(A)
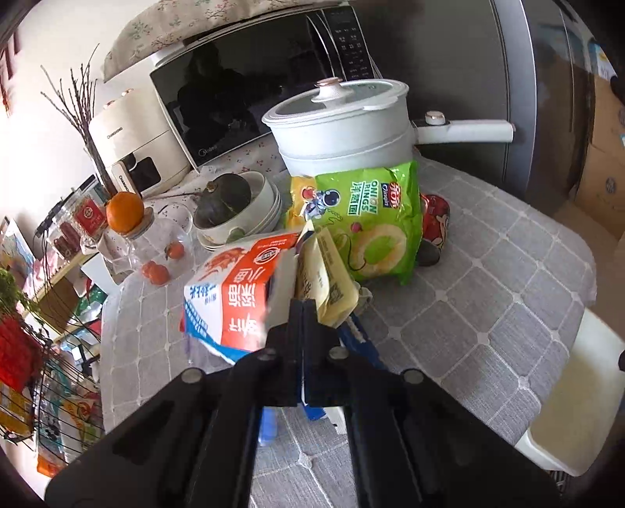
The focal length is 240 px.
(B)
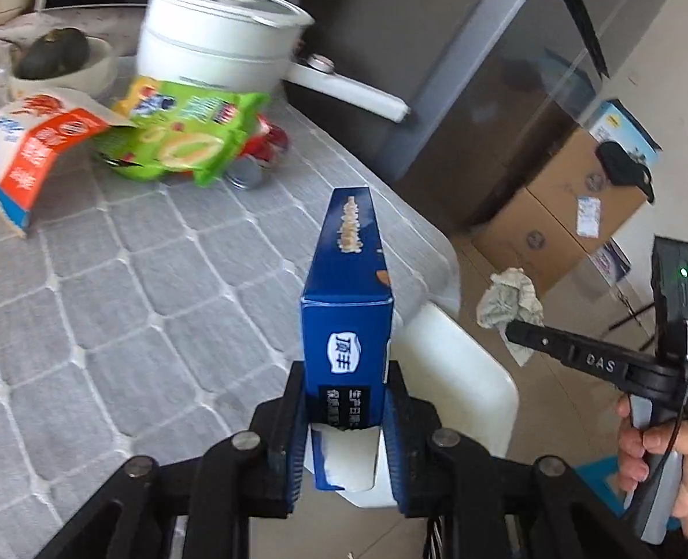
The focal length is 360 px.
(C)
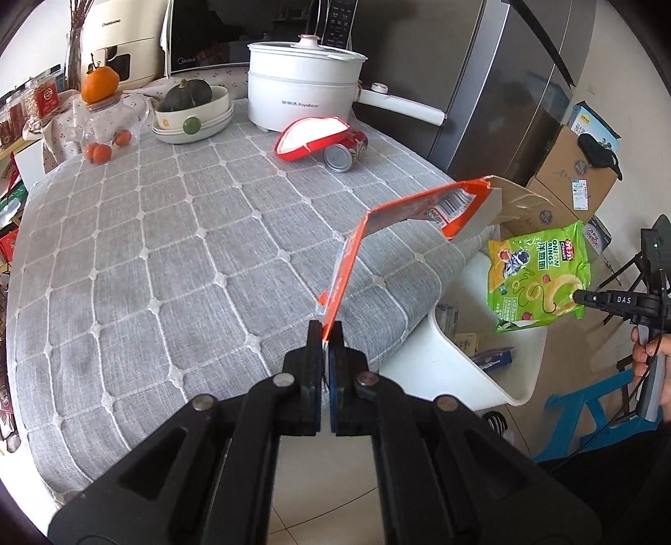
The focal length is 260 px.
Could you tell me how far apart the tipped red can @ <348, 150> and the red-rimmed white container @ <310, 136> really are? Around 6.9 centimeters
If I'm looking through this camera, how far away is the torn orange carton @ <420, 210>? Around 14.4 centimeters
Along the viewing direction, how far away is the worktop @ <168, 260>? Around 23.5 centimeters
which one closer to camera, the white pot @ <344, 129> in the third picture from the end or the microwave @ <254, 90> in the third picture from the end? The white pot
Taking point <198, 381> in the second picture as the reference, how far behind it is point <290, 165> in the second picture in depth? Around 22.1 centimeters
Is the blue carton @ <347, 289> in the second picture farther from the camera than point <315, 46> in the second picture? No
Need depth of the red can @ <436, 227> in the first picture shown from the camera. Around 25.0 centimeters
